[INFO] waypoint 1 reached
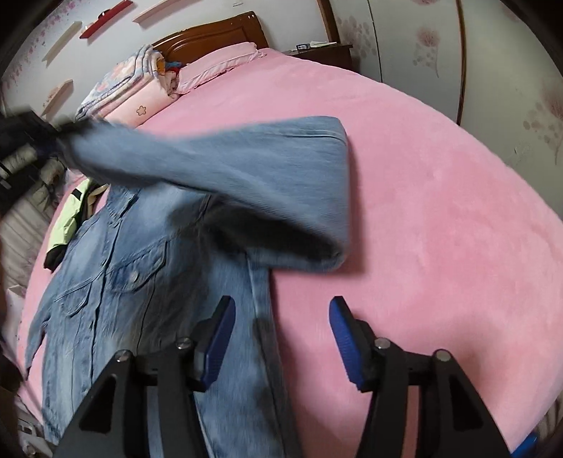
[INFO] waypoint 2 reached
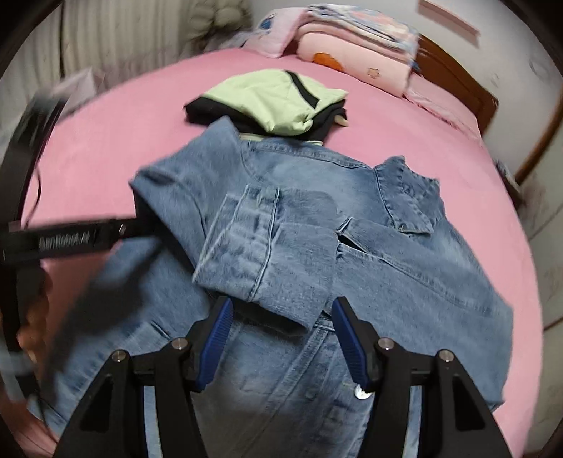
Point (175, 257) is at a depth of 7.6 inches.
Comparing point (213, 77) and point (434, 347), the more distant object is point (213, 77).
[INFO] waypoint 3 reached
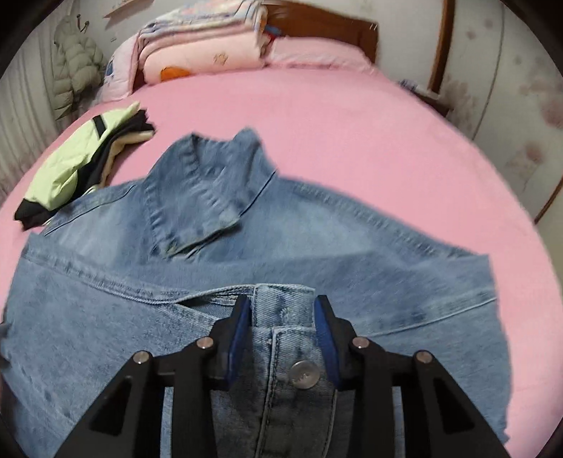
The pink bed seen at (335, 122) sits 14.8 inches from the camera.
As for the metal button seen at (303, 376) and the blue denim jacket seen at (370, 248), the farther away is the blue denim jacket.
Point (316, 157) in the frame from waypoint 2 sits 13.4 inches from the camera.
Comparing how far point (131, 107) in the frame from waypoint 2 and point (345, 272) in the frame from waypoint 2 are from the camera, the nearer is point (345, 272) in the frame from waypoint 2.
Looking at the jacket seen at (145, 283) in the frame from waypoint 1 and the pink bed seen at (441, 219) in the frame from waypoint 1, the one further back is the jacket.
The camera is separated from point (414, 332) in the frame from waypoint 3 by 4.6 inches.
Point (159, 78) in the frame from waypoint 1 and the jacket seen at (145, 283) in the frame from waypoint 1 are 51.3 inches apart.
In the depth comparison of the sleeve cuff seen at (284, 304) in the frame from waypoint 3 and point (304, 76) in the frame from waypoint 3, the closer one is the sleeve cuff seen at (284, 304) in the frame from waypoint 3.
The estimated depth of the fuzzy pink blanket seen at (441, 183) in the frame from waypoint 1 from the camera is 7.0 inches.
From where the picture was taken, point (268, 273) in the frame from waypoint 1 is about 6.7 inches away.
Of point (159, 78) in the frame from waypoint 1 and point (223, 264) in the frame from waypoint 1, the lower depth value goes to point (223, 264) in the frame from waypoint 1.
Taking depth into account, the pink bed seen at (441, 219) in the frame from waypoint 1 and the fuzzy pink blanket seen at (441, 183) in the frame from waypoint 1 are 2.0 inches apart.
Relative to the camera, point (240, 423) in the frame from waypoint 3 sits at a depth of 3.4 inches.
